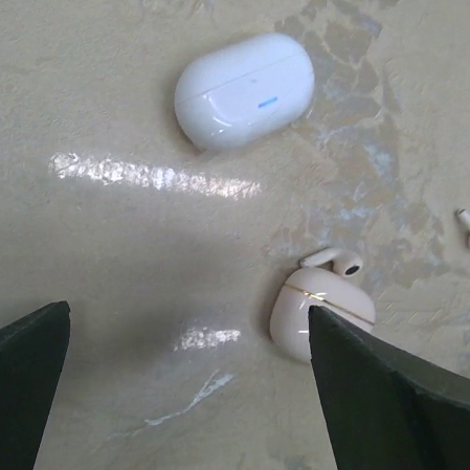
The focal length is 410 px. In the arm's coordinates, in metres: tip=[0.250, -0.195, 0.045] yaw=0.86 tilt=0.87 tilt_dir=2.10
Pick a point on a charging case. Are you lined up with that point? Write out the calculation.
Charging case: pixel (248, 88)
Where the gripper would land if lowered vertically: (161, 298)
Gap right in the picture ≈ 0.029 m
Gap up in the picture ≈ 0.088 m
Picture right, in the arm's axes = (cos(yaw), sin(yaw)) = (cos(0.86), sin(0.86)) = (0.652, 0.758)
Picture up, in the arm's axes = (-sin(yaw), cos(yaw)) = (-0.758, 0.652)
Move = gap right × picture right + gap up × picture up = 0.029 × (0.652, 0.758) + 0.088 × (-0.758, 0.652) = (-0.048, 0.079) m
Goal = tip + move = (0.250, -0.195) + (-0.048, 0.079) = (0.202, -0.116) m
Distance to move = √((-0.048)² + 0.079²) = 0.092 m
Lined up (within 0.02 m)? 0.092 ≥ 0.02, so no
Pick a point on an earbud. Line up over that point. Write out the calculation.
Earbud: pixel (348, 263)
Where the gripper would land if lowered vertically: (161, 298)
Gap right in the picture ≈ 0.092 m
Gap up in the picture ≈ 0.014 m
Picture right, in the arm's axes = (cos(yaw), sin(yaw)) = (cos(0.86), sin(0.86)) = (0.652, 0.758)
Picture up, in the arm's axes = (-sin(yaw), cos(yaw)) = (-0.758, 0.652)
Move = gap right × picture right + gap up × picture up = 0.092 × (0.652, 0.758) + 0.014 × (-0.758, 0.652) = (0.049, 0.079) m
Goal = tip + move = (0.250, -0.195) + (0.049, 0.079) = (0.299, -0.116) m
Distance to move = √(0.049² + 0.079²) = 0.093 m
Lined up before the move (within 0.02 m)? 0.093 ≥ 0.02, so no
